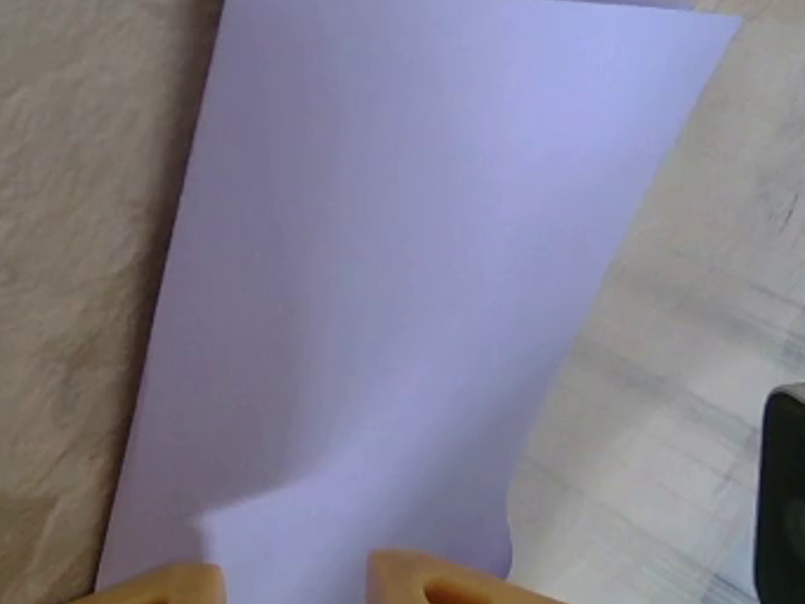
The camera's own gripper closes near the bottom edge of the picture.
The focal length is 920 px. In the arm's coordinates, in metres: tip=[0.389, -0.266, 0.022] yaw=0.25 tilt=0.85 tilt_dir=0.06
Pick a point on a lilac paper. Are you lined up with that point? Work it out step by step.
Lilac paper: pixel (433, 145)
Spot straight below the gripper: (245, 559)
Gap right in the picture ≈ 0.023 m
Gap up in the picture ≈ 0.041 m
Picture right, in the arm's axes = (cos(yaw), sin(yaw)) = (cos(0.25), sin(0.25)) = (0.969, 0.247)
Picture up, in the arm's axes = (-sin(yaw), cos(yaw)) = (-0.247, 0.969)
Move = gap right * picture right + gap up * picture up = 0.023 * (0.969, 0.247) + 0.041 * (-0.247, 0.969) = (0.012, 0.045) m
Target = tip + move = (0.389, -0.266) + (0.012, 0.045) = (0.401, -0.221) m
Length of the move = sqrt(0.012^2 + 0.045^2) = 0.047 m
Lined up (within 0.02 m)? 0.047 >= 0.02, so no
